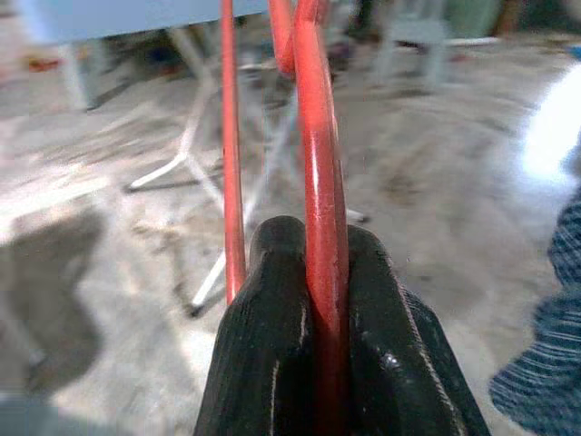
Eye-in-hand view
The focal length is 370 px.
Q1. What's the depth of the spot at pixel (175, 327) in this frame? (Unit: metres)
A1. approx. 0.888 m

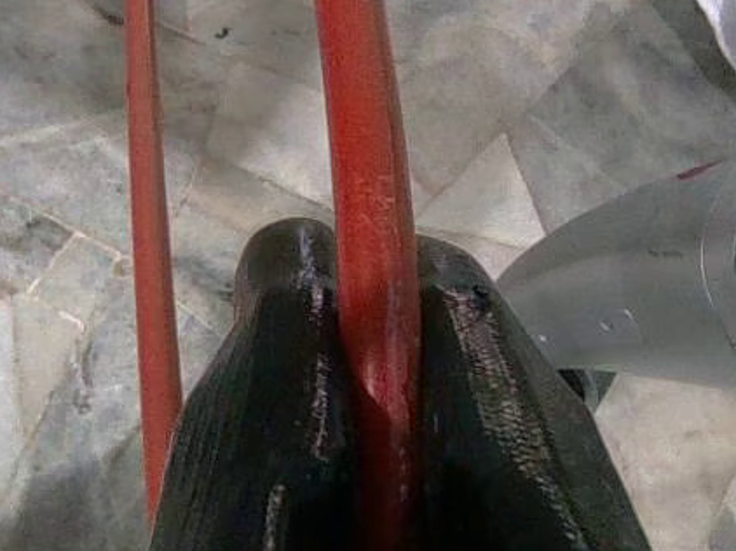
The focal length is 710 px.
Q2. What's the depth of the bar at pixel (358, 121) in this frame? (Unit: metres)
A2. approx. 0.074 m

